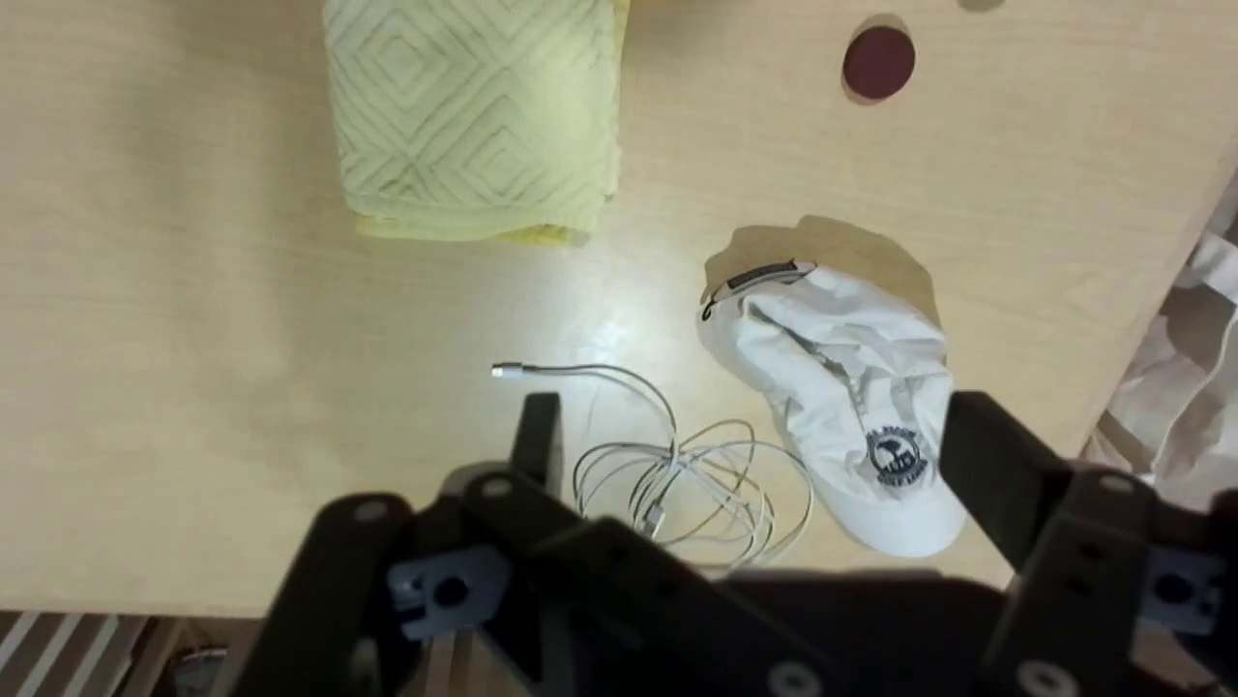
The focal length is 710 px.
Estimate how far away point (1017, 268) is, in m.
0.503
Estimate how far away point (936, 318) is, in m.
0.519
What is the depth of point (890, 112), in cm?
44.4
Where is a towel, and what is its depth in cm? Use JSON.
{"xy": [473, 106], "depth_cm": 40.1}
